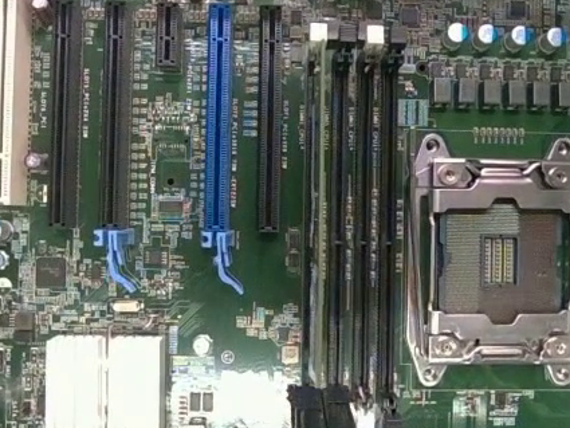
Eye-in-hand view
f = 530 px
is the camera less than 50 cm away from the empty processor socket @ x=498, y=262 yes
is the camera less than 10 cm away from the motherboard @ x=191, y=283 no
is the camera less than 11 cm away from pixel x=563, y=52 no
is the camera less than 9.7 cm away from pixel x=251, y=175 no
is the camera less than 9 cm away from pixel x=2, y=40 no
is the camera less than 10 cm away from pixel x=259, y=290 no
